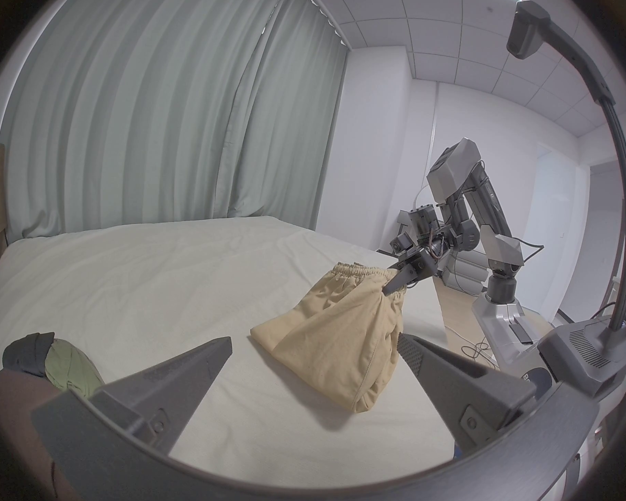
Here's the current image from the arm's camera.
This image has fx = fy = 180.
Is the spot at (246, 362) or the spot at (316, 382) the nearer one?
The spot at (316, 382).
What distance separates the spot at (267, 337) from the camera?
29.4 cm.
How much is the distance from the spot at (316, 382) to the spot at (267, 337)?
11.9 cm.
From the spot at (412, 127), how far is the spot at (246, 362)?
311.7 cm.
